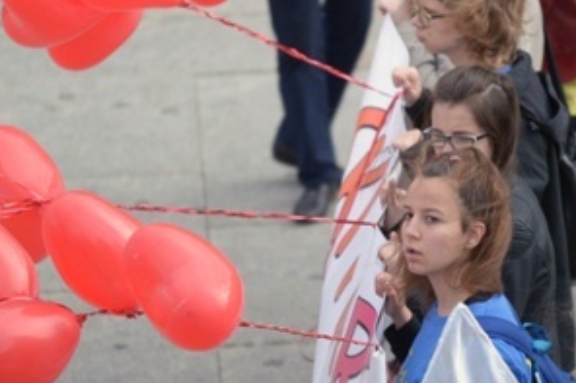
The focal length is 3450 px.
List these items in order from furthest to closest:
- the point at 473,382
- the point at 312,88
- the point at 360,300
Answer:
the point at 312,88, the point at 360,300, the point at 473,382

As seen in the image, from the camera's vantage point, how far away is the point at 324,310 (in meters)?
8.04

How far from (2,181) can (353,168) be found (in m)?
1.06

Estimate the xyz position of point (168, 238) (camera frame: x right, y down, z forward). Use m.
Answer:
(-0.24, 0.09, 6.89)

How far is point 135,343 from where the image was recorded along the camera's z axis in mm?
10399

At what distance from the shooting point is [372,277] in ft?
24.5

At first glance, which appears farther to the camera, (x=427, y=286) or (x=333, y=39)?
(x=333, y=39)

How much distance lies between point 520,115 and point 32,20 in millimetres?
1133

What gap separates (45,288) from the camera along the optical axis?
10.8 metres

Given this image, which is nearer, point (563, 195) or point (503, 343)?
point (503, 343)

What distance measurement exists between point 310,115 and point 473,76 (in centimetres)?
419

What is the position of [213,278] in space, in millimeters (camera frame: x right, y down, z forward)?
(-148, 173, 6816)

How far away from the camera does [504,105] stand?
738 centimetres

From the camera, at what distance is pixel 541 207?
8.15m

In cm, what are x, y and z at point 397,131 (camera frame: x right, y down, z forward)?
(26, -14, 813)

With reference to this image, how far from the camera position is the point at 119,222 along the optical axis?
7.26 meters

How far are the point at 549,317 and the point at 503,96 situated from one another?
1.97 ft

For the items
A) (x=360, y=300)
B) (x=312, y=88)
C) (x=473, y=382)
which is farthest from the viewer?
(x=312, y=88)

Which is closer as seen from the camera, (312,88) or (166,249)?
(166,249)

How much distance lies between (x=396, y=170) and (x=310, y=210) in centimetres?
376

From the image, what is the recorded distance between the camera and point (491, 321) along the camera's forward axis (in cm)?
670

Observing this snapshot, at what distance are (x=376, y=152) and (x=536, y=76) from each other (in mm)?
430

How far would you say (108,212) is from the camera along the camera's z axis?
288 inches
